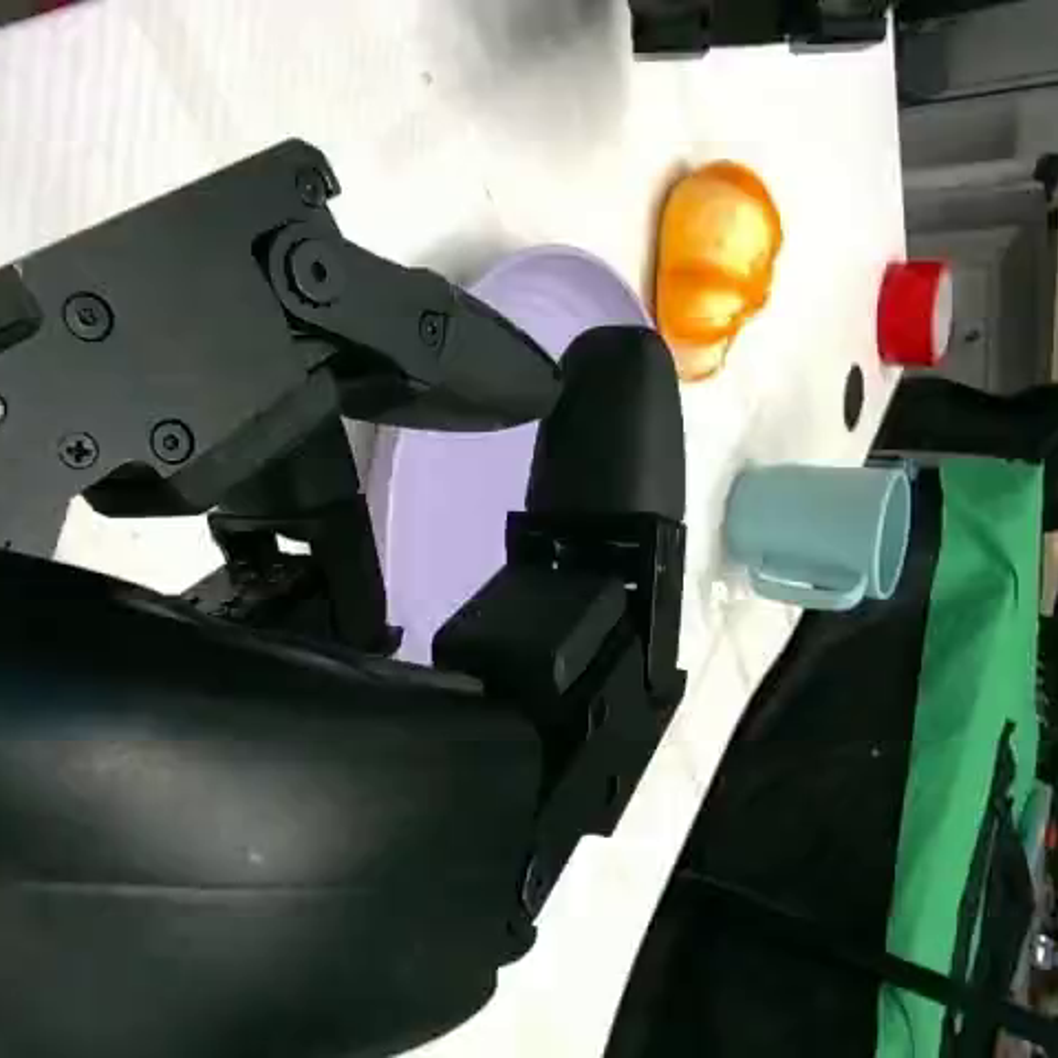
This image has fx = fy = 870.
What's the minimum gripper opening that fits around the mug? About 11.2 cm.
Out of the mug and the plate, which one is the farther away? Probably the mug.
